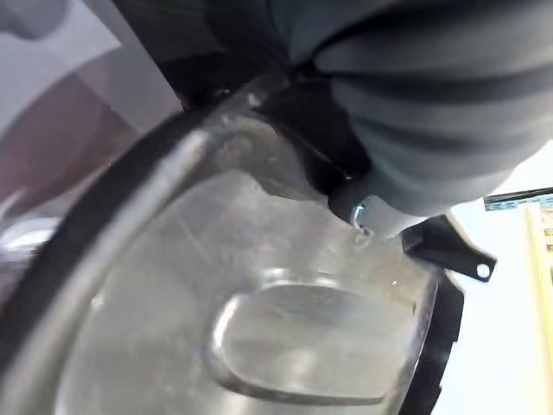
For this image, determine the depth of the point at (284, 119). 0.11 meters, roughly.
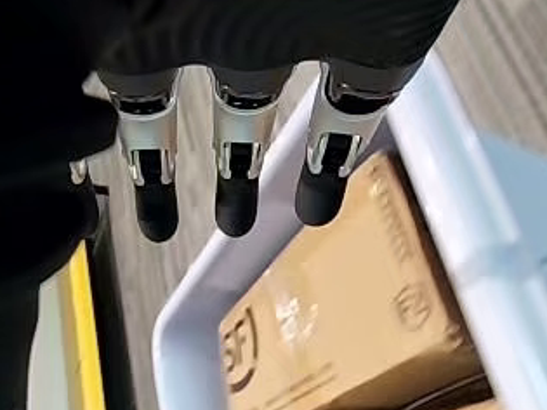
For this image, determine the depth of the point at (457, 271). 0.19 meters, roughly.
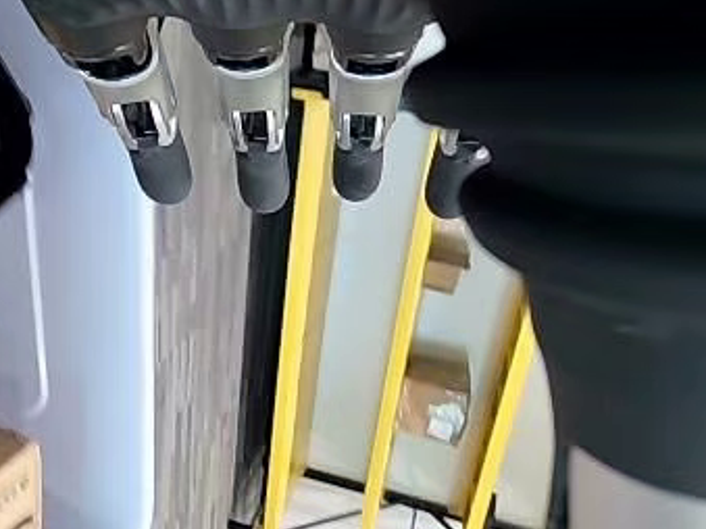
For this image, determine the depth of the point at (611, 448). 0.07 meters, roughly.
